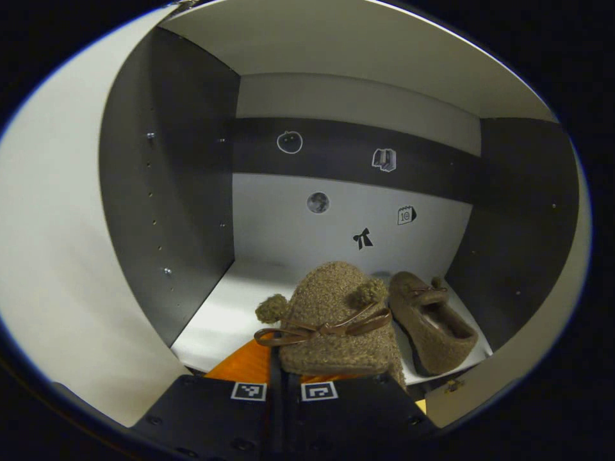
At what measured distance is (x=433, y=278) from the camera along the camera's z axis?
10.78 inches

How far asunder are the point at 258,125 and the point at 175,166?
185 millimetres

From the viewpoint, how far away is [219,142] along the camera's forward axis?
26.4 centimetres

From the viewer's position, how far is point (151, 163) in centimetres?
13.7

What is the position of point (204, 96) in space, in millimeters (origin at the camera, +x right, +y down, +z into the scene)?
(-125, -198, 183)

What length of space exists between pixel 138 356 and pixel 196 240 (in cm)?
18.6

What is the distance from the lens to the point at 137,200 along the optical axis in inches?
5.08

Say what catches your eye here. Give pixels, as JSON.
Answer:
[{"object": "fuzzy brown shoe", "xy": [333, 323]}]

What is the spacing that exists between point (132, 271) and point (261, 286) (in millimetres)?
236

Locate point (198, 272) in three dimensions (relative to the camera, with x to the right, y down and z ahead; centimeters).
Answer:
(-15.4, 6.8, 25.6)

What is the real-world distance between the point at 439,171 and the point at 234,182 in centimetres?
38.5

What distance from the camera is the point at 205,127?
21.5cm

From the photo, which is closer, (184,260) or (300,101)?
(184,260)

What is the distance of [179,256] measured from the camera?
20.6 cm

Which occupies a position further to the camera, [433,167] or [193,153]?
[433,167]

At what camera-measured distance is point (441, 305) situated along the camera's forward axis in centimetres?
22.6

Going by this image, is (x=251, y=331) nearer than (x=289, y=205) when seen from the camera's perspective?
Yes

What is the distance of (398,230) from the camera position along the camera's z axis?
0.366 m
